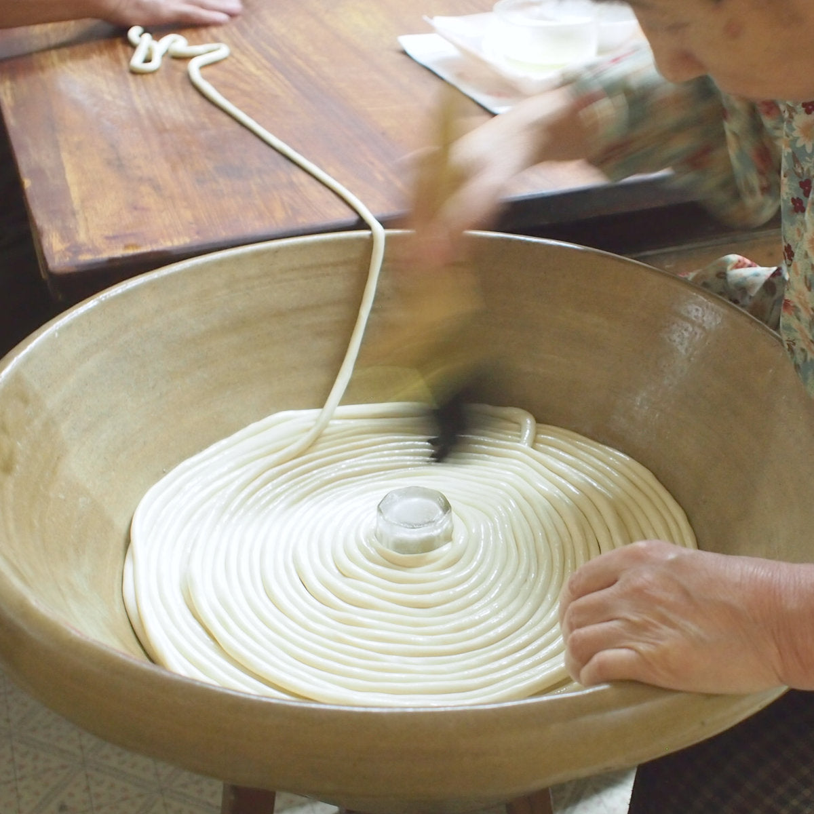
Q: How far back from the lens is the coiled noodle dough located at x=318, y=554? Round it. Don't use digits.
A: Ninety-four centimetres.
Q: Distance from the coiled noodle dough located at x=318, y=554 to the point at x=808, y=355? Round it. Don't use digits.
A: Thirty-five centimetres.
Q: Estimate, in the real 3D scene, the distance from the point at x=574, y=447 to the point at x=140, y=221. Round it. Don't use digits.
A: Thirty-six centimetres.
Q: What is the distance between the camera and the point at x=140, y=221? Round it. Don't use digits.
A: One hundred five centimetres.
Q: Guess how far the point at x=574, y=447 is from the lens. Round it. Don't use digits.
A: One hundred two centimetres.
